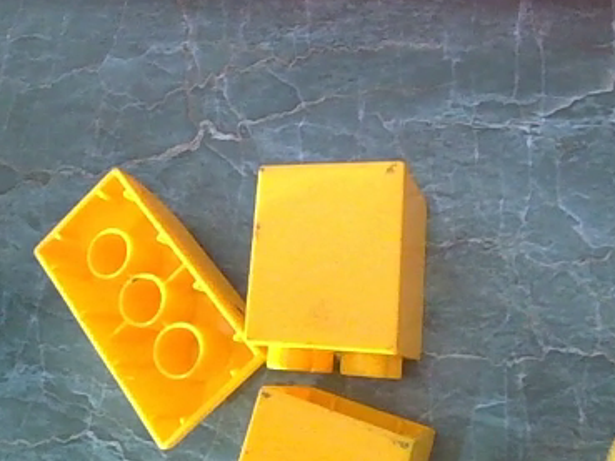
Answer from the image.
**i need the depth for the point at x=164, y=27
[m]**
It's 0.199 metres away.

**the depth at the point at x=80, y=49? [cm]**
I'd say 20.8 centimetres.

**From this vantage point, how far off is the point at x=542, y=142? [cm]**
It's 15.6 centimetres away.

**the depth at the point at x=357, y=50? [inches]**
Looks like 6.9 inches.

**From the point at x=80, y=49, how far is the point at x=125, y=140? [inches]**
The distance is about 1.6 inches.

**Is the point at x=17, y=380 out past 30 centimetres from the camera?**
no

